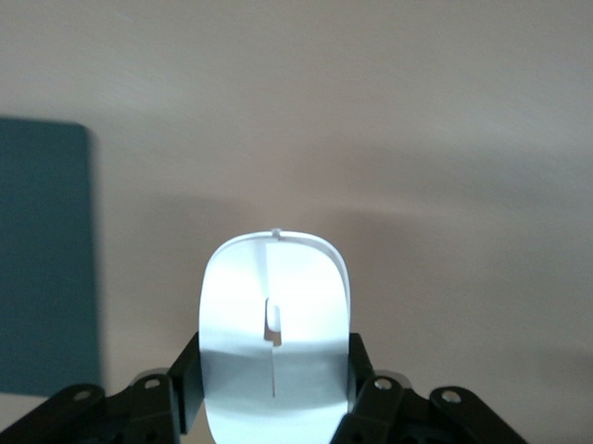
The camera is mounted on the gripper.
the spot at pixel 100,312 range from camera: 25 cm
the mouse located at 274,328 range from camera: 13 cm
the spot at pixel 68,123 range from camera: 22 cm
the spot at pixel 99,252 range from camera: 24 cm
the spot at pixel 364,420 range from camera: 9 cm
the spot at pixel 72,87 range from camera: 22 cm
